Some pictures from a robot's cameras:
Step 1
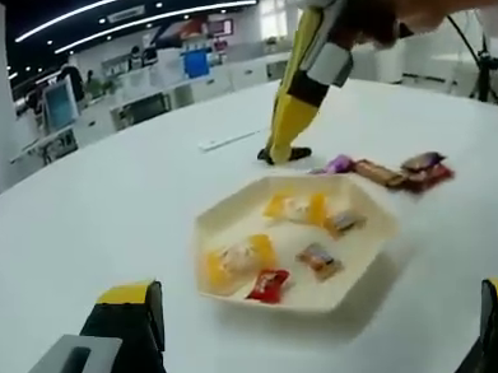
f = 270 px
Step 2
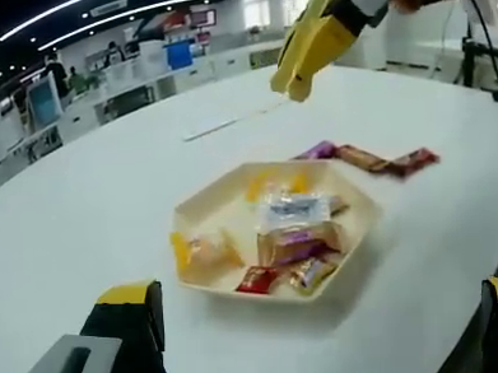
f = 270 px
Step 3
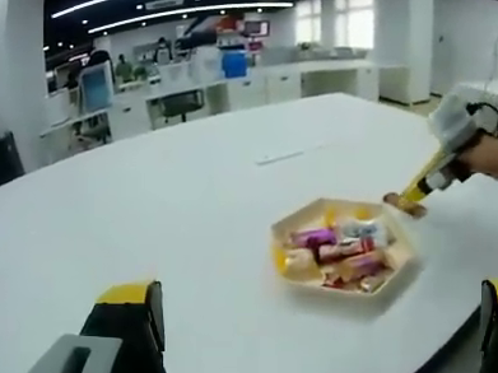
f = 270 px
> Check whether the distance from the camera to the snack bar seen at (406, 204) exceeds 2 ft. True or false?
False
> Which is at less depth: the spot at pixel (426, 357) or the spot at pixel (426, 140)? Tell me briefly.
The spot at pixel (426, 357), I think.
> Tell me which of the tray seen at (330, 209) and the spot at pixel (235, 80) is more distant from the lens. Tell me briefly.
It's the spot at pixel (235, 80).
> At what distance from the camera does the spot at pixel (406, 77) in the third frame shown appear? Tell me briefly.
Maybe 11.6 ft.
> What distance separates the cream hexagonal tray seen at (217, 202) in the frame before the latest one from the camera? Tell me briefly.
1.1 ft from the camera.
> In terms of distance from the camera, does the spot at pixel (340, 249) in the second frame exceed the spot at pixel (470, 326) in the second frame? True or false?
True
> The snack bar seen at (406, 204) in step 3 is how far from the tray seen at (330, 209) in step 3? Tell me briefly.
0.5 ft or so.
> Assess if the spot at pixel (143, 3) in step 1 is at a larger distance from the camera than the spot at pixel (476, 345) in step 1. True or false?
True
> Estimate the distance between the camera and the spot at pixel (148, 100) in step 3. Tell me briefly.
That's 7.4 ft.
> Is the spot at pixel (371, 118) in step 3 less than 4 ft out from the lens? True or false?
True
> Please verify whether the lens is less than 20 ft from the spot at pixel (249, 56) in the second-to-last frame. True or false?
True
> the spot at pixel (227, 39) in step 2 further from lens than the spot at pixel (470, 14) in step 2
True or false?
True
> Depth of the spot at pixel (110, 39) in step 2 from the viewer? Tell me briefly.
17.1 ft, roughly.
